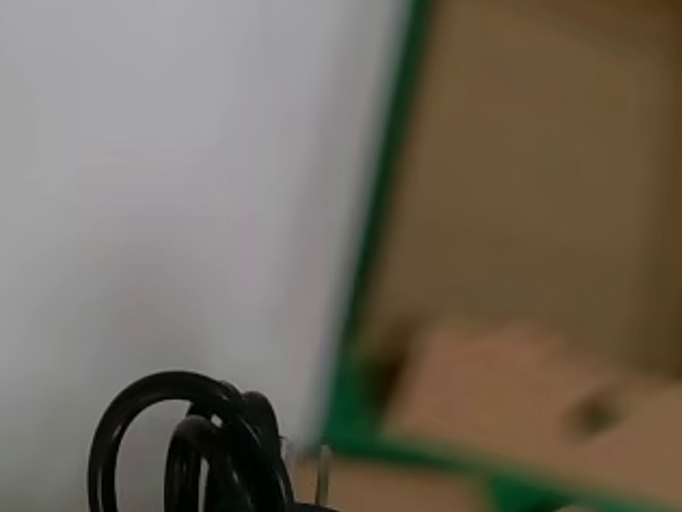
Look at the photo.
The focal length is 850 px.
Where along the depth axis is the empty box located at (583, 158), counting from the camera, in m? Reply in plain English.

It's about 0.463 meters away.

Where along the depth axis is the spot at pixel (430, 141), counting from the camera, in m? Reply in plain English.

It's about 0.428 meters away.

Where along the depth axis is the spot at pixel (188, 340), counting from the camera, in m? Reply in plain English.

It's about 0.371 meters away.

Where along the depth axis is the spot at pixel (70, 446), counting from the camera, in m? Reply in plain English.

It's about 0.345 meters away.

